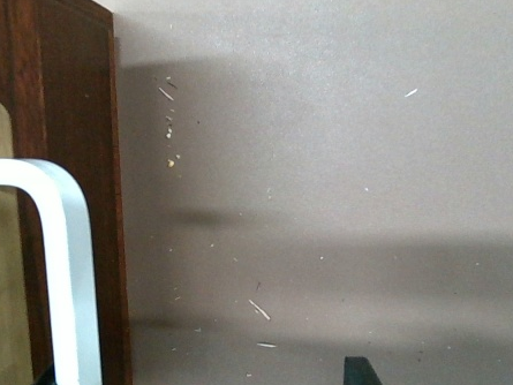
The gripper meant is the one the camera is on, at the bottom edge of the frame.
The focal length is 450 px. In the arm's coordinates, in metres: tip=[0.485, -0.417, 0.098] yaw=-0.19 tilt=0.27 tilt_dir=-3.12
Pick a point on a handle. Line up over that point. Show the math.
Handle: pixel (72, 303)
Where the gripper would land: (271, 283)
Gap right in the picture ≈ -0.023 m
Gap up in the picture ≈ 0.042 m (measured parallel to the ground, though from here the point appears below the landing spot)
Picture right, in the arm's axes = (cos(yaw), sin(yaw)) = (cos(-0.19), sin(-0.19)) = (0.982, -0.189)
Picture up, in the arm's axes = (-sin(yaw), cos(yaw)) = (0.189, 0.982)
Move = gap right × picture right + gap up × picture up = -0.023 × (0.982, -0.189) + 0.042 × (0.189, 0.982) = (-0.015, 0.046) m
Target = tip + move = (0.485, -0.417) + (-0.015, 0.046) = (0.470, -0.371) m
Distance to move = √((-0.015)² + 0.046²) = 0.048 m
Lined up before the move (within 0.02 m)? 0.048 ≥ 0.02, so no
